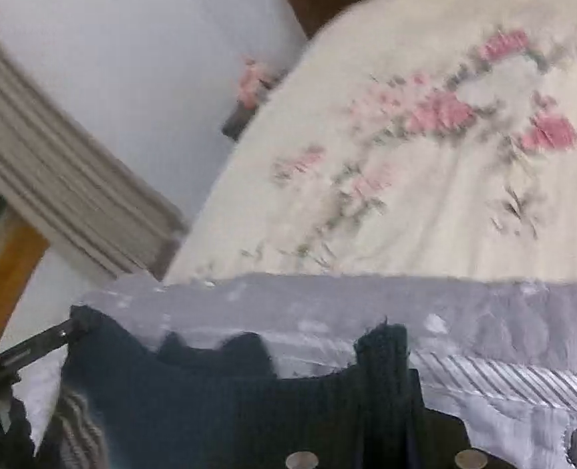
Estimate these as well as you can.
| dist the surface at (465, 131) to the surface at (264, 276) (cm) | 51.4 |
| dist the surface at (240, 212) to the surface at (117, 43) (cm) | 113.0 |
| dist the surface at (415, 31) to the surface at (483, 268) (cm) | 79.1 |
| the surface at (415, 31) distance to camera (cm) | 98.6 |
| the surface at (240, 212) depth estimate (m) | 0.907 |
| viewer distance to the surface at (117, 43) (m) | 1.478 |
